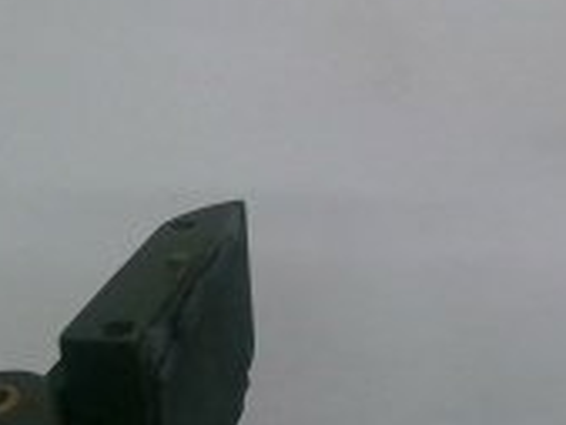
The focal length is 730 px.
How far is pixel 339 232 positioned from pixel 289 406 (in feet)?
0.161

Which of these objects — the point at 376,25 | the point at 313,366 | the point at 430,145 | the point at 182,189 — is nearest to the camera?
the point at 313,366

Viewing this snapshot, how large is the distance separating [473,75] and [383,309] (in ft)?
0.331

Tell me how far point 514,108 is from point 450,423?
11.4 cm

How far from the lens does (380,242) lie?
18.1 cm

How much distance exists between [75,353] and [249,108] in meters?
0.144

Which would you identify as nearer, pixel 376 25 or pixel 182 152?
pixel 182 152

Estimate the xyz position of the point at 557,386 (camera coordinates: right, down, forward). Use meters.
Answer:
(0.063, 0.040, 0.159)

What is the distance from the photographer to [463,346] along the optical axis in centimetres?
16.4

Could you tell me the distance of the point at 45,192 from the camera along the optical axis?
18.1cm

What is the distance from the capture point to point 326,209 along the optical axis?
0.613ft

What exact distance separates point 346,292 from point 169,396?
101 millimetres

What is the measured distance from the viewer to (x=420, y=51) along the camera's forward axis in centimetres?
23.6

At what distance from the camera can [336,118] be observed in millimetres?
210

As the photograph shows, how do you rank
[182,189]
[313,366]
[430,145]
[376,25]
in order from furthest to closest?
[376,25], [430,145], [182,189], [313,366]

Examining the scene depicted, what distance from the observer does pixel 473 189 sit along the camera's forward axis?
198 millimetres

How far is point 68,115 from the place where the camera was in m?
0.198

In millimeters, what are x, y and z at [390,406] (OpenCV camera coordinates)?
(23, 42, 152)

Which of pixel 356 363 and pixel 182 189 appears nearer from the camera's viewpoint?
pixel 356 363

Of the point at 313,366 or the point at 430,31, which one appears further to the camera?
the point at 430,31

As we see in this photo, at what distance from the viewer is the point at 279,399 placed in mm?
151

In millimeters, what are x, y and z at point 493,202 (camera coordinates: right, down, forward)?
(59, -3, 196)
